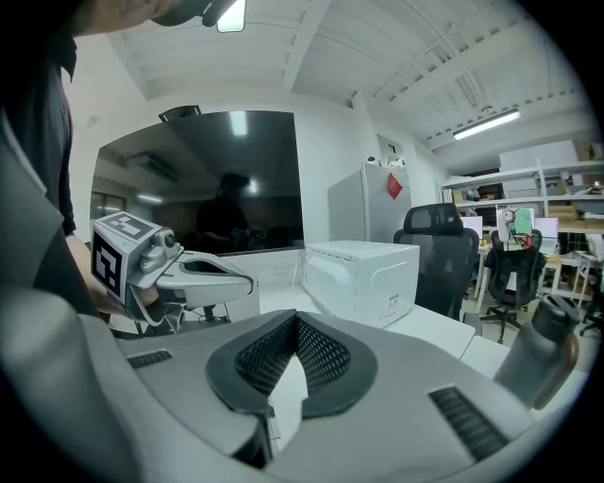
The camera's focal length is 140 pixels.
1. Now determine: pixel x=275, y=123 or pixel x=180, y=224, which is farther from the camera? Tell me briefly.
Pixel x=275, y=123, by depth.
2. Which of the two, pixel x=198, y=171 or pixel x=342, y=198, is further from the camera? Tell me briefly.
That would be pixel x=342, y=198.
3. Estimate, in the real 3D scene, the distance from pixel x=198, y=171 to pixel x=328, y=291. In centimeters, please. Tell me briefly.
The distance is about 70.3 centimeters.
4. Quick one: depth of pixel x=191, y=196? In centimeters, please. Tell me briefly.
49.9 centimeters, roughly.
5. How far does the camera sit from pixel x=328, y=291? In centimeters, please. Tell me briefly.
Roughly 43.9 centimeters.
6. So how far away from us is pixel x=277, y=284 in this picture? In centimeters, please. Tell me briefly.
About 89.2 centimeters from the camera.
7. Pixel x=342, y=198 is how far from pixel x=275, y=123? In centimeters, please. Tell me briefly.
Around 74.9 centimeters, point to point.
